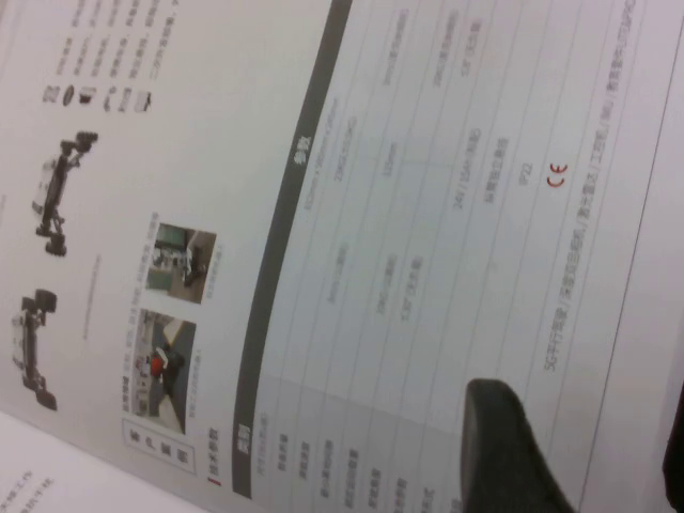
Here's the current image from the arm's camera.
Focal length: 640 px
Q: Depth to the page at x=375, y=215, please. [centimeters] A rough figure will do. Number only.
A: 19
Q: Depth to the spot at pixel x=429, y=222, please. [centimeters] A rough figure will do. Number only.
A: 18
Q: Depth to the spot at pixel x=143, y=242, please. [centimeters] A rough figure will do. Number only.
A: 23
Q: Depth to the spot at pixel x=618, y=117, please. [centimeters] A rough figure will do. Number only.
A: 17
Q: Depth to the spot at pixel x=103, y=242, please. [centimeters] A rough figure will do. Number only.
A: 24
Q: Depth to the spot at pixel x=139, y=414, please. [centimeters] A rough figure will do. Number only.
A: 23
